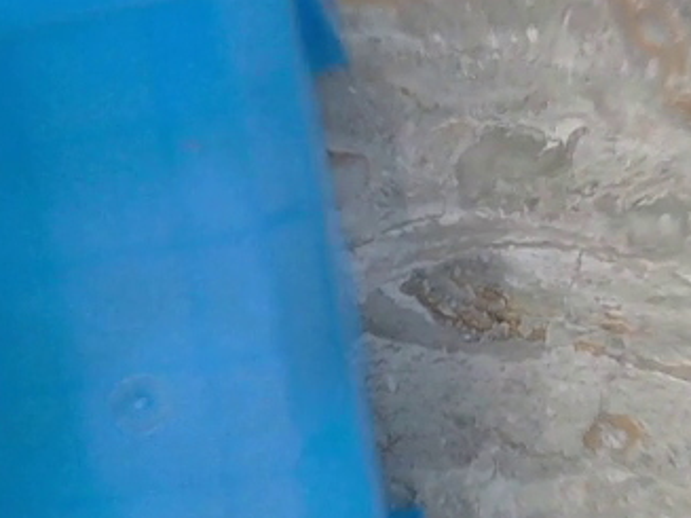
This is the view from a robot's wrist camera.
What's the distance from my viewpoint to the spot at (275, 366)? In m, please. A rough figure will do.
0.23 meters

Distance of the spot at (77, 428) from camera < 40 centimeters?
Yes

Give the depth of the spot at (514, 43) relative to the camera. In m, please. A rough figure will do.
0.22 meters

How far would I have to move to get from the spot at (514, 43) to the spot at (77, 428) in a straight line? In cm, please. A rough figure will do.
16 centimeters

